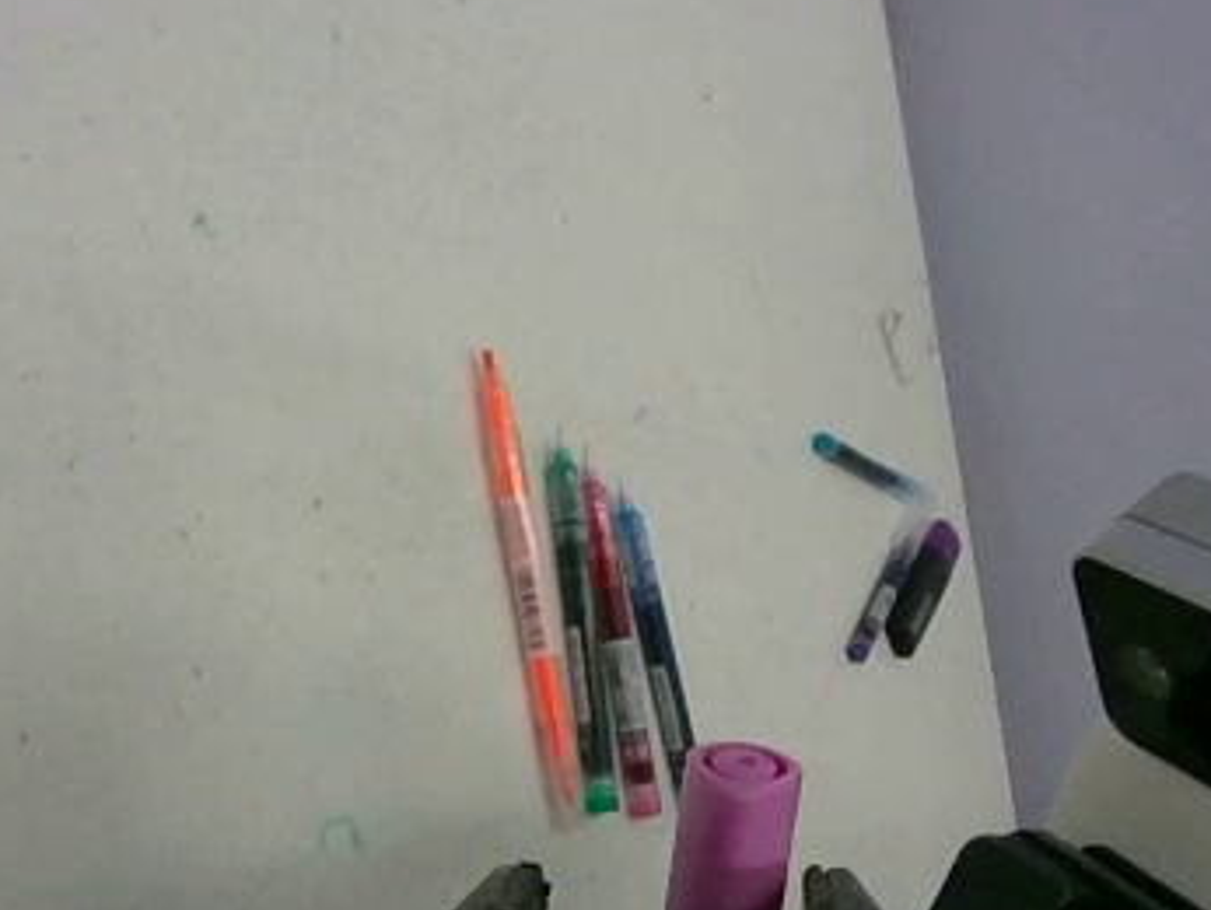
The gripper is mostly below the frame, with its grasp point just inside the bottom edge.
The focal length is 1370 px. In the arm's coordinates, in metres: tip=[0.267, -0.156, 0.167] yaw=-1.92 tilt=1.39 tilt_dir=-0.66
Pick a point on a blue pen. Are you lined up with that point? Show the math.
Blue pen: at (649, 600)
Where the gripper would land if lowered straight down: (692, 880)
Error right in the image ≈ 0.231 m (measured in the arm's xy plane; from this camera angle, the point appears left of the landing spot)
Error up in the image ≈ 0.155 m
Image right, in the arm's axes = (cos(yaw), sin(yaw)) = (cos(-1.92), sin(-1.92)) = (-0.342, -0.940)
Image up, in the arm's axes = (-sin(yaw), cos(yaw)) = (0.940, -0.342)
Move = error right · image right + error up · image up = 0.231 · (-0.342, -0.940) + 0.155 · (0.940, -0.342) = (0.067, -0.270) m
Target = tip + move = (0.267, -0.156) + (0.067, -0.270) = (0.334, -0.426) m
Length of the move = √(0.067² + (-0.270)²) = 0.278 m
Lined up (within 0.02 m)? 0.278 ≥ 0.02, so no
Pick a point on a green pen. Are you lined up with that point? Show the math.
Green pen: at (561, 484)
Where the gripper would land if lowered straight down: (692, 880)
Error right in the image ≈ 0.181 m (measured in the arm's xy plane; from this camera angle, the point appears left of the landing spot)
Error up in the image ≈ 0.178 m
Image right, in the arm's axes = (cos(yaw), sin(yaw)) = (cos(-1.92), sin(-1.92)) = (-0.342, -0.940)
Image up, in the arm's axes = (-sin(yaw), cos(yaw)) = (0.940, -0.342)
Move = error right · image right + error up · image up = 0.181 · (-0.342, -0.940) + 0.178 · (0.940, -0.342) = (0.105, -0.231) m
Target = tip + move = (0.267, -0.156) + (0.105, -0.231) = (0.372, -0.387) m
Length of the move = √(0.105² + (-0.231)²) = 0.254 m
Lined up (within 0.02 m)? 0.254 ≥ 0.02, so no
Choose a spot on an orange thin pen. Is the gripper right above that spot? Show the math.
Orange thin pen: at (502, 435)
Where the gripper would land if lowered straight down: (692, 880)
Error right in the image ≈ 0.148 m (measured in the arm's xy plane; from this camera angle, the point appears left of the landing spot)
Error up in the image ≈ 0.177 m
Image right, in the arm's axes = (cos(yaw), sin(yaw)) = (cos(-1.92), sin(-1.92)) = (-0.342, -0.940)
Image up, in the arm's axes = (-sin(yaw), cos(yaw)) = (0.940, -0.342)
Move = error right · image right + error up · image up = 0.148 · (-0.342, -0.940) + 0.177 · (0.940, -0.342) = (0.116, -0.200) m
Target = tip + move = (0.267, -0.156) + (0.116, -0.200) = (0.383, -0.356) m
Length of the move = √(0.116² + (-0.200)²) = 0.231 m
Lined up (within 0.02 m)? 0.231 ≥ 0.02, so no
